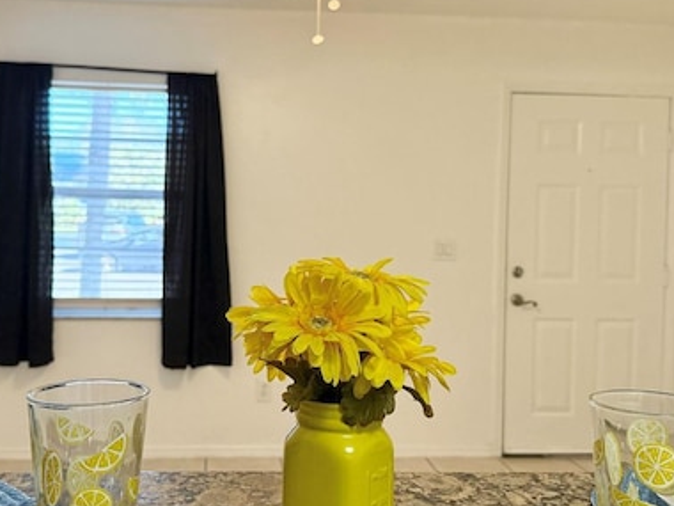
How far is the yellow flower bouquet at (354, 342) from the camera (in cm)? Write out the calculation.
Endpoints: (246, 363), (451, 363)
Actual size ≈ 21.2 cm
Size in pixels = 451 - 246 = 205 px
Focal length ≈ 740 px
Distance from the camera = focal length · actual size / size in pixels = 740 · 21.2 / 205 = 76.5 cm
